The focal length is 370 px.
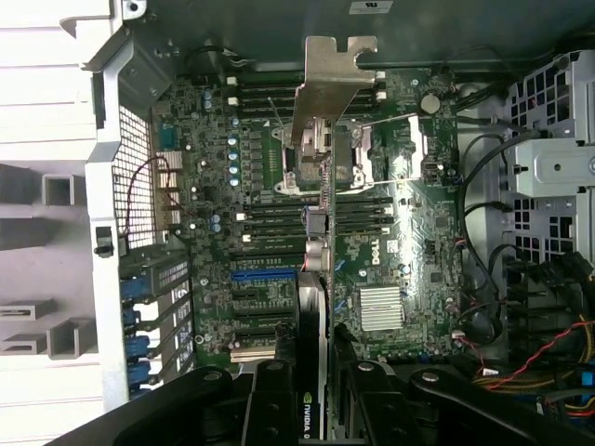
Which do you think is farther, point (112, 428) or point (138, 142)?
point (138, 142)

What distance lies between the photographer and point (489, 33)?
31.8 centimetres

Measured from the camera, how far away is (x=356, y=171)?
375 mm

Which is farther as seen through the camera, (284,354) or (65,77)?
(65,77)

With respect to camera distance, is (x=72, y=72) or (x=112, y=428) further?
(x=72, y=72)

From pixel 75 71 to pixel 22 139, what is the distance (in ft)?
0.305

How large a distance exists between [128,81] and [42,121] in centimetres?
20.1

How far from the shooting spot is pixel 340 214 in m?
0.378

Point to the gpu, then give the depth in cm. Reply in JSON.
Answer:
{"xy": [317, 297], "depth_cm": 13.9}

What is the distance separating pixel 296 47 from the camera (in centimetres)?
33.0

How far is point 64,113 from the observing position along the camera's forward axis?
1.272ft

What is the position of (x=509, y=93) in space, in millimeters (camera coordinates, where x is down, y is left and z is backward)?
(-144, -228, -388)

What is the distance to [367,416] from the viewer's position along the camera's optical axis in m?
0.079

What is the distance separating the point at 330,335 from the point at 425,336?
0.291m

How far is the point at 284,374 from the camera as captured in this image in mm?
101

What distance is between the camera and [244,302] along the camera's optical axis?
0.380 metres

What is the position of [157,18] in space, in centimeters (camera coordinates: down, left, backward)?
(-15.3, 10.1, -26.4)

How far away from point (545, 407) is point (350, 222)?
0.222 m
